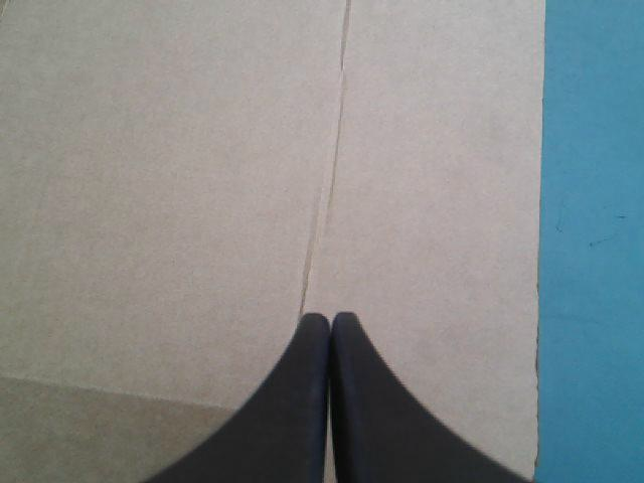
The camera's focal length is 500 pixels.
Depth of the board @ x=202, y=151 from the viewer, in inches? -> Somewhere near 9.9 inches.
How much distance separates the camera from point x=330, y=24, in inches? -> Maybe 10.5 inches.
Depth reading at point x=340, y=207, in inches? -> It's about 9.4 inches away.
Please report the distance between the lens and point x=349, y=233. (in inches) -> Its depth is about 9.2 inches.
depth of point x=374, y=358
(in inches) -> Somewhere near 3.7 inches.
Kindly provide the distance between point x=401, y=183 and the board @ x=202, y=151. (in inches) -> Somewhere around 4.0 inches.
